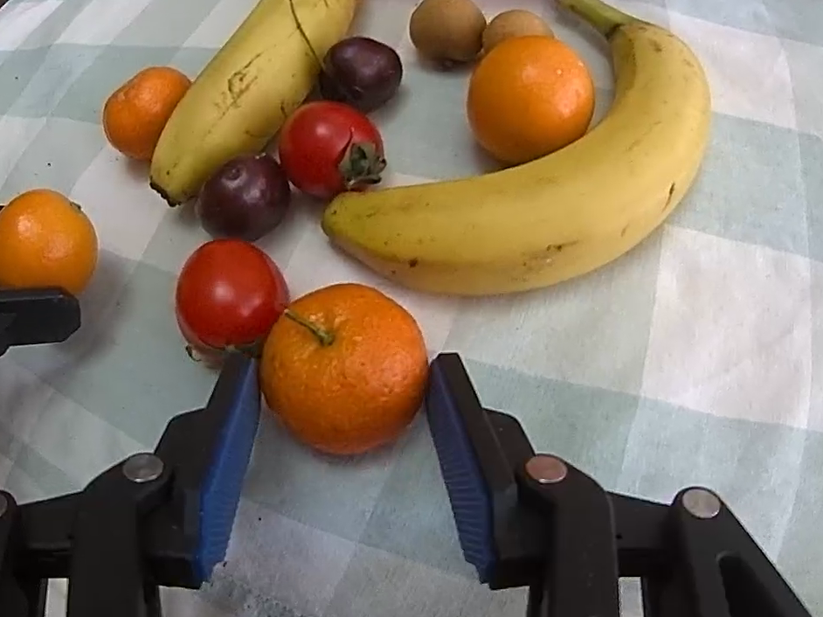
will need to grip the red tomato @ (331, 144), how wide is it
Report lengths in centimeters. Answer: 2.9 centimeters.
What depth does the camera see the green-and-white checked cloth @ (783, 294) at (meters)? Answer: 0.115 meters.
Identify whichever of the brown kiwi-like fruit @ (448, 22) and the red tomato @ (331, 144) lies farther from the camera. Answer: The brown kiwi-like fruit.
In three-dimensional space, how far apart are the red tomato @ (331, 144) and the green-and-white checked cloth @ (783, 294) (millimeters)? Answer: 140 millimeters.
